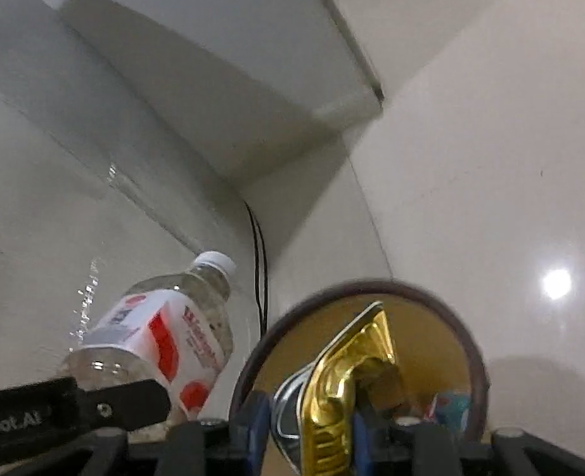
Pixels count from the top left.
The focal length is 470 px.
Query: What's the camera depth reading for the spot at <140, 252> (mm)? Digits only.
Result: 610
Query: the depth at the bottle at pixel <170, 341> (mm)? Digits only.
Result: 222
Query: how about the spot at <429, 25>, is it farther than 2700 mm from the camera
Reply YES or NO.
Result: NO.
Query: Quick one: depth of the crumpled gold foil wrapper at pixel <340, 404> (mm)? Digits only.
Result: 117
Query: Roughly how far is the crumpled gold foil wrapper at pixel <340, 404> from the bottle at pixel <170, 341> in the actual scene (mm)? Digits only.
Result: 128
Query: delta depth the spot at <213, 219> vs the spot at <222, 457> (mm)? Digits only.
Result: 762
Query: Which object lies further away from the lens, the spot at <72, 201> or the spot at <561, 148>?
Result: spot at <561, 148>
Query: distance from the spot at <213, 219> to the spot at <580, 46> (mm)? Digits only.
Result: 882
